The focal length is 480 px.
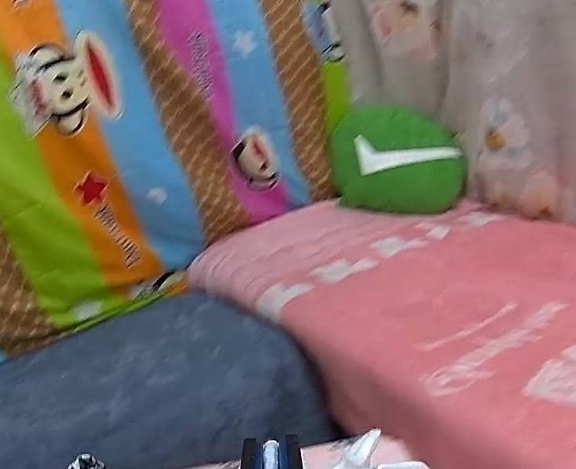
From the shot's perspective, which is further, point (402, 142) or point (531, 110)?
point (402, 142)

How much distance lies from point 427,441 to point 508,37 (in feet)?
2.835

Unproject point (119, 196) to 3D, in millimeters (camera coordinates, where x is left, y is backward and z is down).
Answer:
(341, -952, -86)

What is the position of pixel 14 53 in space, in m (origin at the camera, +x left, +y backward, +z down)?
(0.499, -0.768, -0.368)

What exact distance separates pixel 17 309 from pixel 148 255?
0.307 metres

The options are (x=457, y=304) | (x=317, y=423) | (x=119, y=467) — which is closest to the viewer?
(x=119, y=467)

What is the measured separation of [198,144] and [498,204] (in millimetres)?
737

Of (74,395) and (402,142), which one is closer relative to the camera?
(74,395)

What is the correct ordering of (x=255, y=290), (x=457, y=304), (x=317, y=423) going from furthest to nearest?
(x=255, y=290) → (x=317, y=423) → (x=457, y=304)

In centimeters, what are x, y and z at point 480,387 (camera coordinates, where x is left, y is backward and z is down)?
(-21.9, -49.7, 16.4)

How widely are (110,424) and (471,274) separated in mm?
639

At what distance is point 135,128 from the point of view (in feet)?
3.091

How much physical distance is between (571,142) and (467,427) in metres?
0.738

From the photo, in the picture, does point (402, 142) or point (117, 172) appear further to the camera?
point (402, 142)

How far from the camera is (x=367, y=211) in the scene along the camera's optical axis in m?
1.238

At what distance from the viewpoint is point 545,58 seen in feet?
2.879

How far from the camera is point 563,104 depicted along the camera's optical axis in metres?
0.889

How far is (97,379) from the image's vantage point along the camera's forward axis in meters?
0.772

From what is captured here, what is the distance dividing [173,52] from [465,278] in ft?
2.363

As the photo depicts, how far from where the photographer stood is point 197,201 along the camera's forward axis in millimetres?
1064

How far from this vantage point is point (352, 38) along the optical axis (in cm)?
122.1

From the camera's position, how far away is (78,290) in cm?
93.7

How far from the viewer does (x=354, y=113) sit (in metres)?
1.281
